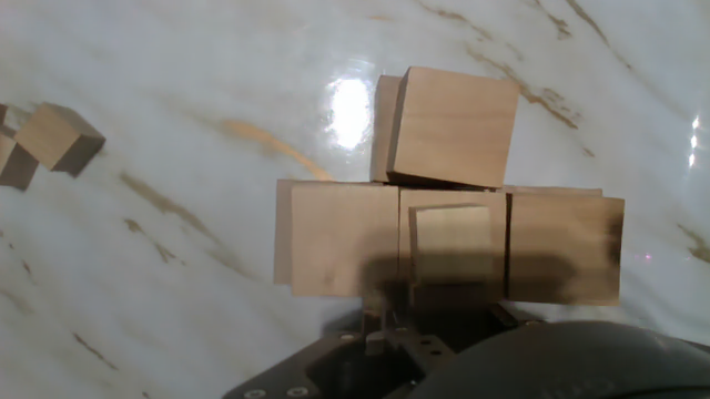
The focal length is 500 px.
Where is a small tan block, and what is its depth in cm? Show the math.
Location: (455, 115)
Opposite edges: (395, 122), (509, 140)
Span in the image = √((509 - 395)² + (140 - 122)²) = 115 px
True span ≈ 5.1 cm
Distance from the camera = focal length · true span / span in the image = 500 · 5.1 / 115 = 22.2 cm
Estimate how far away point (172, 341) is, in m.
0.34
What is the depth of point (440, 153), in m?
0.22
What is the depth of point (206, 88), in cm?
32.9
